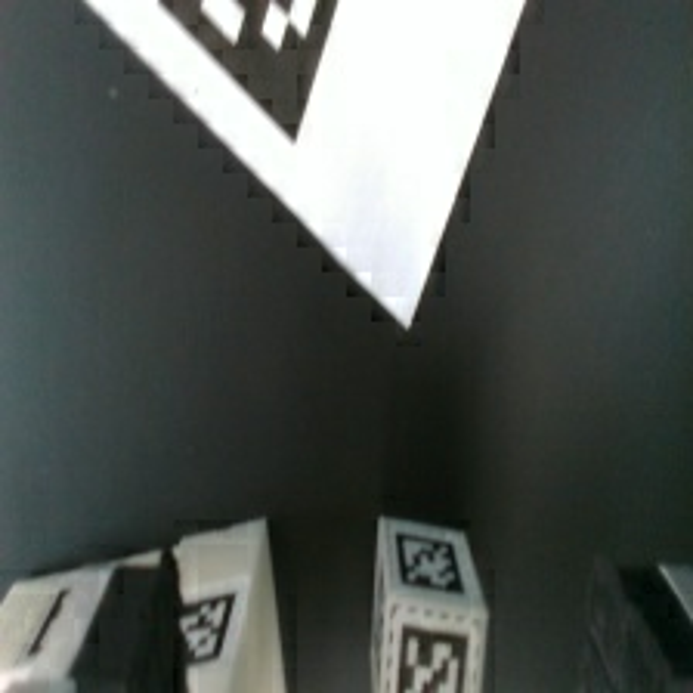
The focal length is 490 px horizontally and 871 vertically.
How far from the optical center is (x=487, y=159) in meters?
0.159

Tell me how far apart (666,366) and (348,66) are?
122 mm

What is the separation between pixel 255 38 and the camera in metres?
0.153

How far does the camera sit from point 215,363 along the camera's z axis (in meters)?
0.167

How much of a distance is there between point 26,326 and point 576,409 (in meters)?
0.188

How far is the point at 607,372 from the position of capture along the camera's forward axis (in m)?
0.168

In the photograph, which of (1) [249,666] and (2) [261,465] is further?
(2) [261,465]

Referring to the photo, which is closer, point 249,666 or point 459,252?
point 249,666

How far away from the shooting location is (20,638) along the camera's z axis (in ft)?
0.507

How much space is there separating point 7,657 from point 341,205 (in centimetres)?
13.0

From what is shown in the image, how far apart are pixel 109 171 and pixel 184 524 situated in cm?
7.1

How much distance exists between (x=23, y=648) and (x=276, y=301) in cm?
9.9

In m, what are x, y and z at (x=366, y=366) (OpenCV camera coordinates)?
(0.005, 0.005, 0.167)

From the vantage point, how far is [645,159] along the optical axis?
0.522 ft

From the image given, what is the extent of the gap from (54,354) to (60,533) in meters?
0.037

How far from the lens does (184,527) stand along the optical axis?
0.174m

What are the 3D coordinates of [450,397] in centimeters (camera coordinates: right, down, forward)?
(3.4, 1.1, 16.8)

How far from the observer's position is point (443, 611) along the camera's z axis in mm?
145

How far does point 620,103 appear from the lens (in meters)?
0.157

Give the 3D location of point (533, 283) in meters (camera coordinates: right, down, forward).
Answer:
(0.061, -0.011, 0.164)
